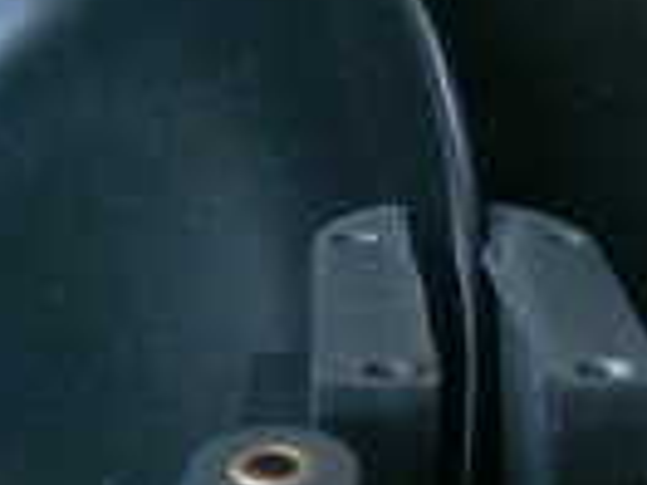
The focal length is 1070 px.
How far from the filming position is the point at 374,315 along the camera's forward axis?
86 mm

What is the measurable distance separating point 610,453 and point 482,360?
20mm

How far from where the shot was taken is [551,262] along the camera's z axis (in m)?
0.090

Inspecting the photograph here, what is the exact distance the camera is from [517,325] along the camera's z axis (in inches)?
3.28

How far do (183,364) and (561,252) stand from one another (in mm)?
95

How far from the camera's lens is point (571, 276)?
0.088m

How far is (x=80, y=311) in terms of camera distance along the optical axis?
0.647 feet

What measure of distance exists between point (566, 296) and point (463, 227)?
0.016 m

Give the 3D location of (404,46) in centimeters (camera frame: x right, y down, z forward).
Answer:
(0.9, -2.2, 12.0)

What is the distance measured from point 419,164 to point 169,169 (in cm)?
7.9

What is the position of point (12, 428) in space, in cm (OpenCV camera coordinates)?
(-5.9, 3.5, 20.4)

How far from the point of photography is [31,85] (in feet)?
0.719

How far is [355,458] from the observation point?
0.070 metres

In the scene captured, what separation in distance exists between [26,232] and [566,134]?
138 mm

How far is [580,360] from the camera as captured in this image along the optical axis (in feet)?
0.250

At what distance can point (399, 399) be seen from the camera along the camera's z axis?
3.03 inches

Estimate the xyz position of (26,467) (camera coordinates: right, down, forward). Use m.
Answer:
(-0.054, 0.042, 0.198)
